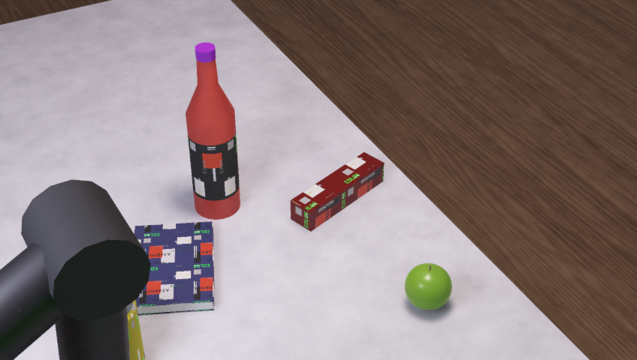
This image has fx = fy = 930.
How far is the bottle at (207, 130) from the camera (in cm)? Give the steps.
Physical size ≈ 7.4 cm
Edges: (187, 132), (235, 129)
Apparent size = √((235 - 187)² + (132 - 129)²) = 48 px
Depth = focal length × physical size / apparent size = 930 × 7.4 / 48 = 143.4 cm
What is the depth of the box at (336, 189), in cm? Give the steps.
Physical size ≈ 5.9 cm
Edges: (327, 176), (347, 205)
Apparent size = √((347 - 327)² + (205 - 176)²) = 35 px
Depth = focal length × physical size / apparent size = 930 × 5.9 / 35 = 156.8 cm
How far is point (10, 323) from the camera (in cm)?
78.2
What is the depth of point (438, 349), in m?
1.306
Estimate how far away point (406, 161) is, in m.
3.043
